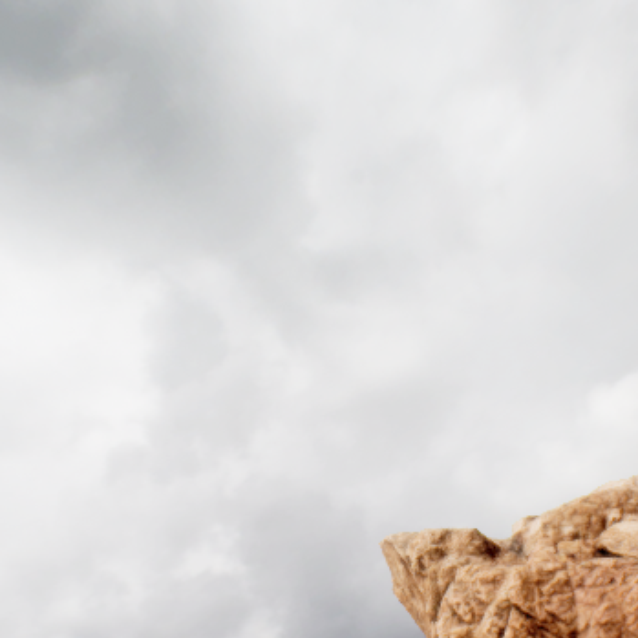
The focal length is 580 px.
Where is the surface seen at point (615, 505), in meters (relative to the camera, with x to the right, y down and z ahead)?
(32.78, 20.94, 60.96)

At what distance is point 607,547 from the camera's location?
53382mm

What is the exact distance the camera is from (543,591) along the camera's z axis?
47.4 meters

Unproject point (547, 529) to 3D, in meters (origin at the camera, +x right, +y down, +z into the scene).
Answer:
(25.37, 23.58, 61.04)

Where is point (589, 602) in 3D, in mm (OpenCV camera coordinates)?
(22942, 24160, 45871)

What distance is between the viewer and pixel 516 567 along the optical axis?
53.4 meters

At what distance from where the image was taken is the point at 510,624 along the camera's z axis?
46.9 meters

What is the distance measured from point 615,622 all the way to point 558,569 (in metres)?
6.23

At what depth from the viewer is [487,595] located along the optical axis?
5125 centimetres

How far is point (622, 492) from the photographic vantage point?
62446 millimetres

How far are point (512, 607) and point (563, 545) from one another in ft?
45.7

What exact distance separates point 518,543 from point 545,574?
15840 mm

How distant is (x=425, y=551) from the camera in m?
60.8

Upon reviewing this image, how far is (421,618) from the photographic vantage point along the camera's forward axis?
64.8m

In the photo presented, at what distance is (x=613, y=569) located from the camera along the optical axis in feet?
157
